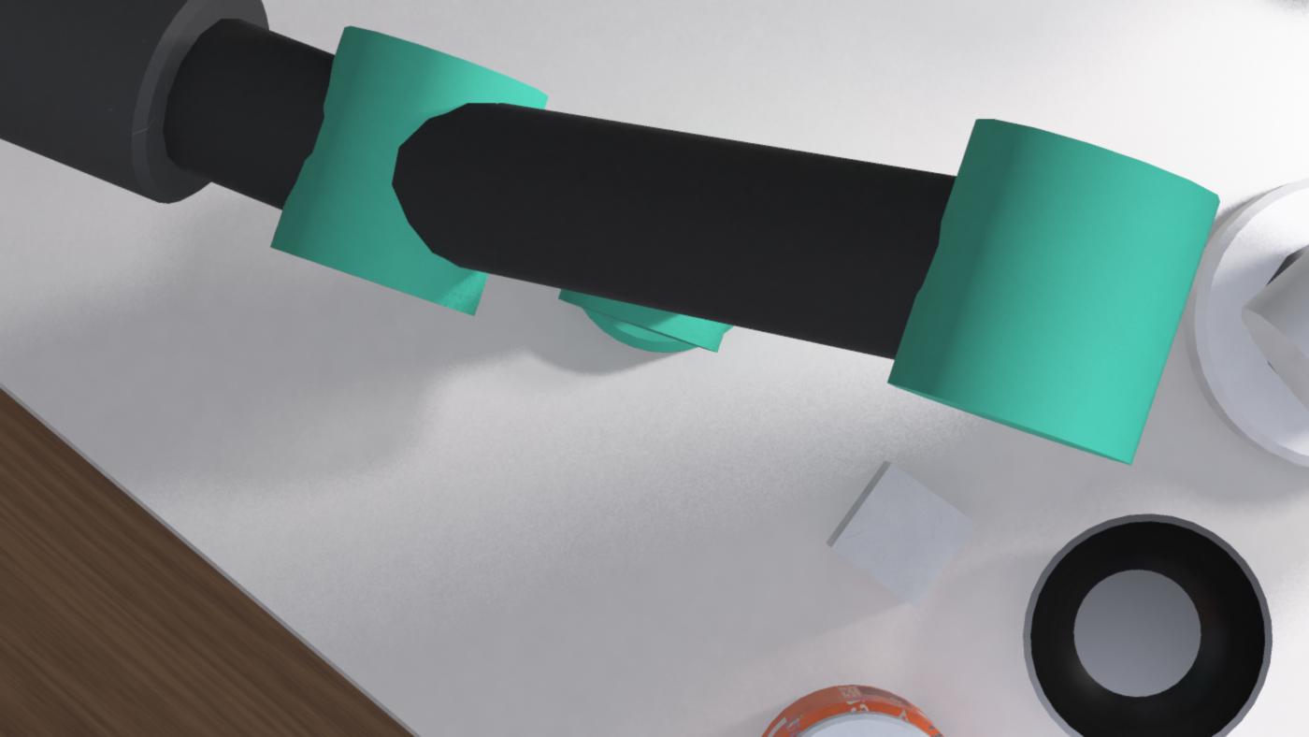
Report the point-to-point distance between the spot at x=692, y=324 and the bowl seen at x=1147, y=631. approx 0.9 ft
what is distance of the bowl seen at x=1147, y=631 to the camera It's 4.5 ft away.
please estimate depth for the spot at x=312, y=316 Around 4.5 ft.
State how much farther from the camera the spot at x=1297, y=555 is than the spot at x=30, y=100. It's 1.3 ft farther away.
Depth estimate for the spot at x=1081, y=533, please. That's 4.4 ft.
